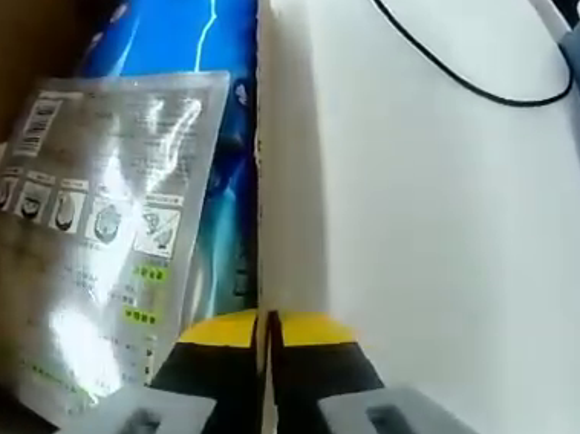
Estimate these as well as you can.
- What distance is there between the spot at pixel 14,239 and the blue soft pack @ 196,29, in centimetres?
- roughly 13.1 cm
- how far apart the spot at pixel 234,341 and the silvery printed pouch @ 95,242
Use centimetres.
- roughly 6.3 cm
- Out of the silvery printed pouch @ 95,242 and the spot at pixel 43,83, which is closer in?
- the silvery printed pouch @ 95,242
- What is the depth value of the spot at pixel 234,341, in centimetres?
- roughly 8.7 cm
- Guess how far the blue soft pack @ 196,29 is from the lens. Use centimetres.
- roughly 13.3 cm
